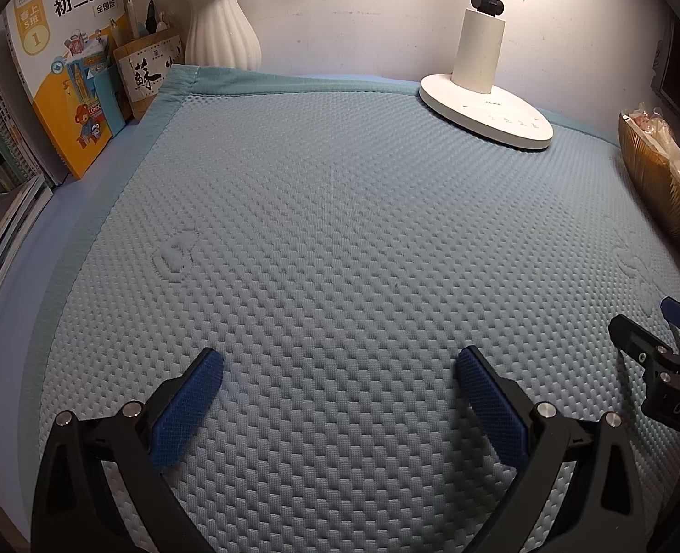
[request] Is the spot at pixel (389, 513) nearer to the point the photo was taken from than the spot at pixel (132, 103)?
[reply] Yes
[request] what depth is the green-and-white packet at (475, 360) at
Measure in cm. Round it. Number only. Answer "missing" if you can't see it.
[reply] missing
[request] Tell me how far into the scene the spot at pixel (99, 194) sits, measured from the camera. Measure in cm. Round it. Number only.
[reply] 16
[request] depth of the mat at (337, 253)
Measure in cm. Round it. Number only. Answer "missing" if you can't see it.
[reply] 14
